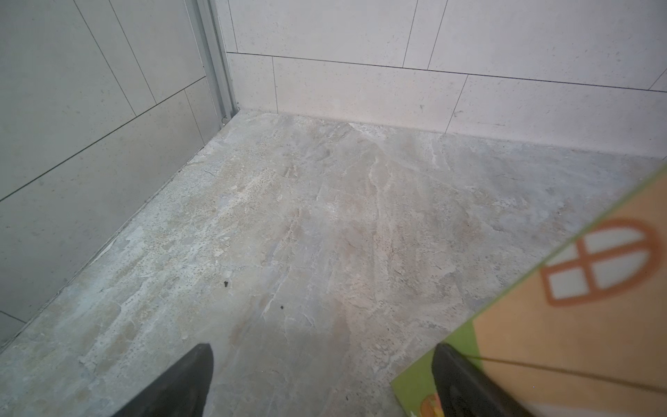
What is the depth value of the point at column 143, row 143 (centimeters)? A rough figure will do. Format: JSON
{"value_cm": 29}
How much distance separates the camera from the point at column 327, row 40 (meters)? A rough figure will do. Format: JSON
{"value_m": 0.36}
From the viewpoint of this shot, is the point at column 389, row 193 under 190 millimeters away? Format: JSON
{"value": false}
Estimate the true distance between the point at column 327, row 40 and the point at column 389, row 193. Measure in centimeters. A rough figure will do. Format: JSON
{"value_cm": 25}
